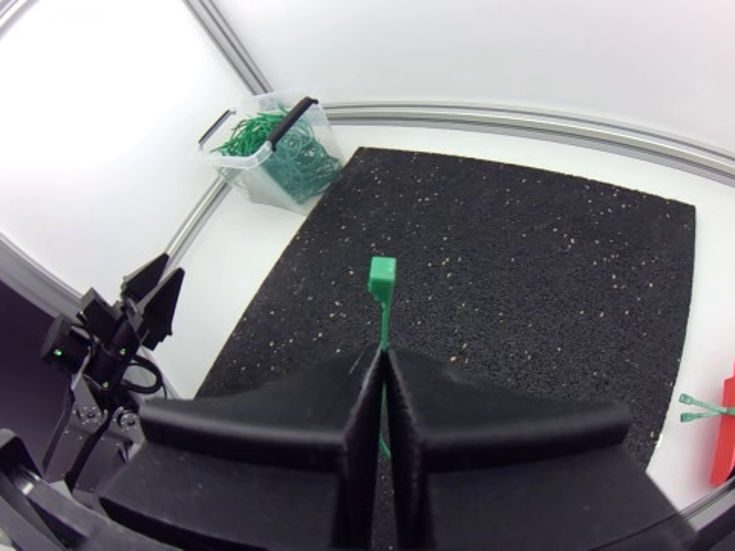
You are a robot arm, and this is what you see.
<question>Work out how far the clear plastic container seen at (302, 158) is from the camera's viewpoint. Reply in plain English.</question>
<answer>575 mm.</answer>
